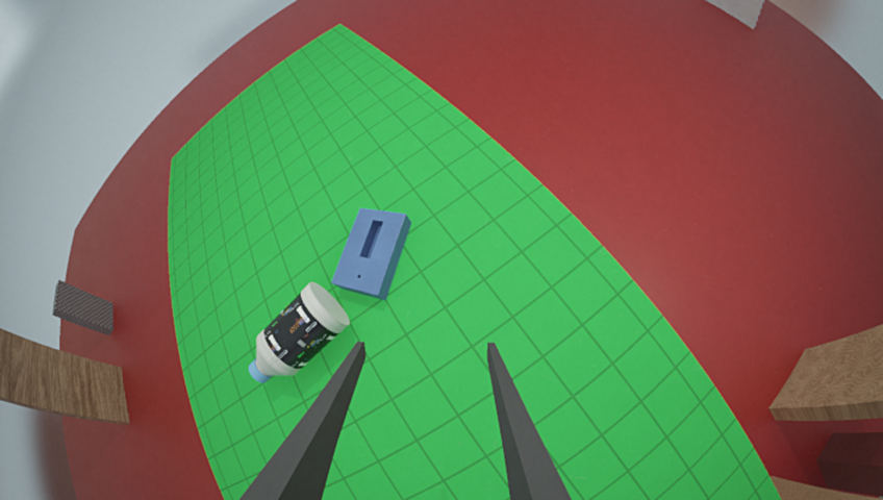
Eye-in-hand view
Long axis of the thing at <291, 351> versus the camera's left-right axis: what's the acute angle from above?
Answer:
Approx. 41 degrees
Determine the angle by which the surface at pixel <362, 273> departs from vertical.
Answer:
Approx. 88 degrees
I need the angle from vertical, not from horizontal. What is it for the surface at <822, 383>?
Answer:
Approx. 0 degrees
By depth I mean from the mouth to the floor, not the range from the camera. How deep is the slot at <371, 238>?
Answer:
Approx. 1.8 centimeters
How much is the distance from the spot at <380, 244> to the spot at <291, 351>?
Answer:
Approx. 16.5 centimeters
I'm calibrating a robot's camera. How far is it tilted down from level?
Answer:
Approx. 63 degrees
